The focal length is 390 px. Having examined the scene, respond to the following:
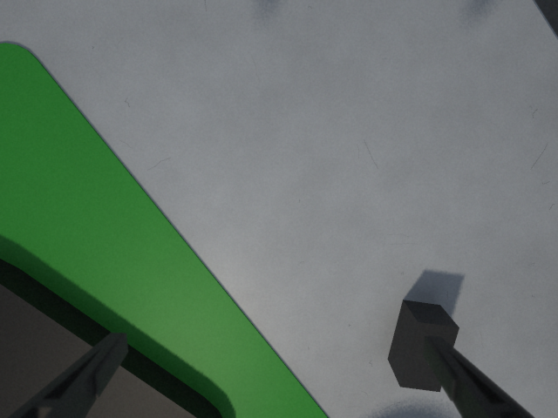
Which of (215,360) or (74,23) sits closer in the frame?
(74,23)

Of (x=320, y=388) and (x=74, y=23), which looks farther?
(x=320, y=388)

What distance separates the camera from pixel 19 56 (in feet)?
0.634

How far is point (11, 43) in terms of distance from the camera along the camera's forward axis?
7.55 inches

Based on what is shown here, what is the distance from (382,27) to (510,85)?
2.88 inches

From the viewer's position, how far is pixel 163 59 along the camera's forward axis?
7.70 inches

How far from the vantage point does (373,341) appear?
236mm

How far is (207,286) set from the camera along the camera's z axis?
0.737 feet

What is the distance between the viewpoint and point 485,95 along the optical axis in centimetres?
20.1

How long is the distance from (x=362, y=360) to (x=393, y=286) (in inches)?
2.04

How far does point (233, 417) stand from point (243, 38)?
0.224 m

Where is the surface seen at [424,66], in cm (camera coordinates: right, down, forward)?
(7.3, -7.2, 19.7)

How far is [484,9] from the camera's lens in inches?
7.52

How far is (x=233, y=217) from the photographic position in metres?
0.216

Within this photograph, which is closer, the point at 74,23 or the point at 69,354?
the point at 74,23

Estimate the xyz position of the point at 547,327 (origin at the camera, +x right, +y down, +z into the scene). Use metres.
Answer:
(0.162, 0.072, 0.235)

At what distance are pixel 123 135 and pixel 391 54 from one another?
0.473ft
